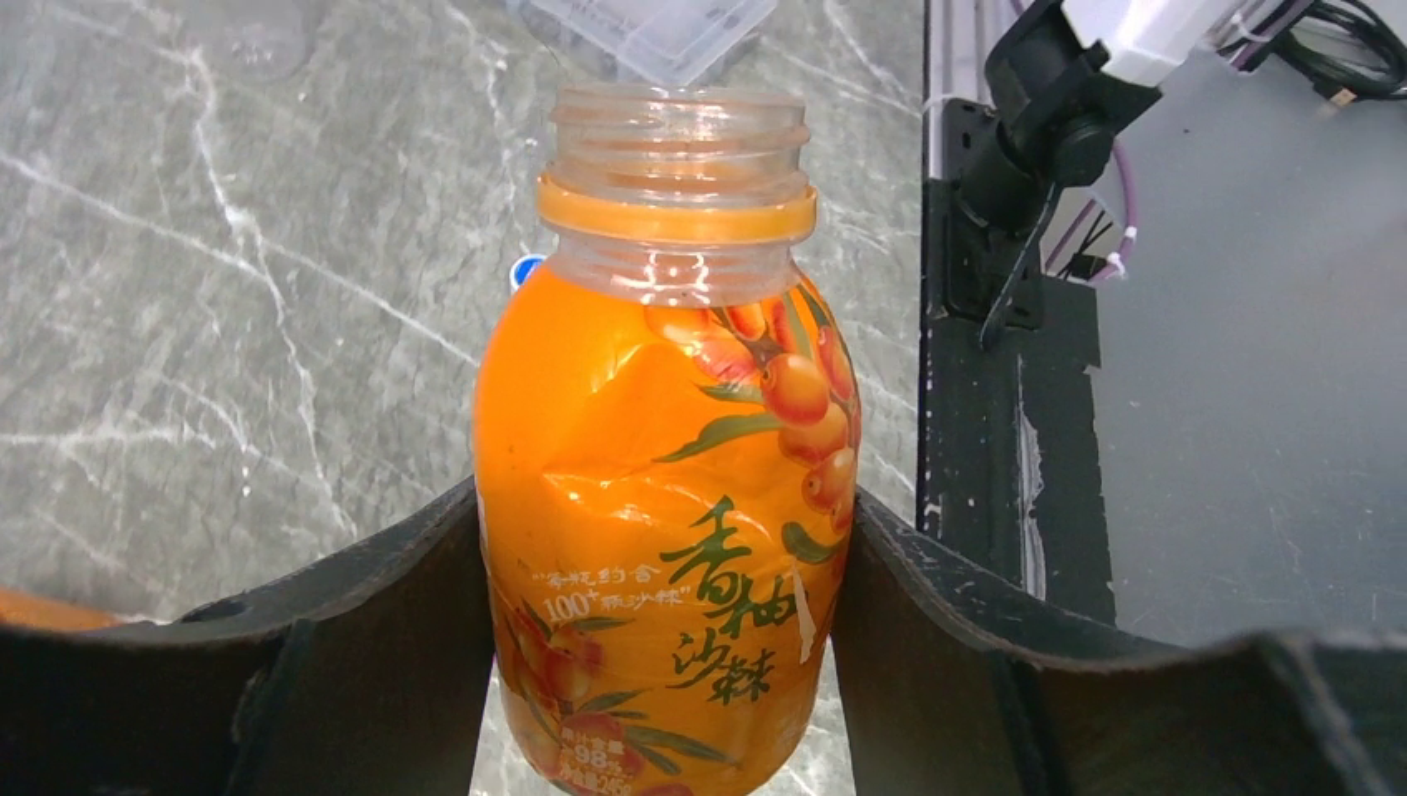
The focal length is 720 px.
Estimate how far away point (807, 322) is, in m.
0.100
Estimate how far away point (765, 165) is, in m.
0.091
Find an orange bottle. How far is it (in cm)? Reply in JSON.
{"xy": [664, 481], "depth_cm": 9.4}
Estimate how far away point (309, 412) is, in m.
0.388
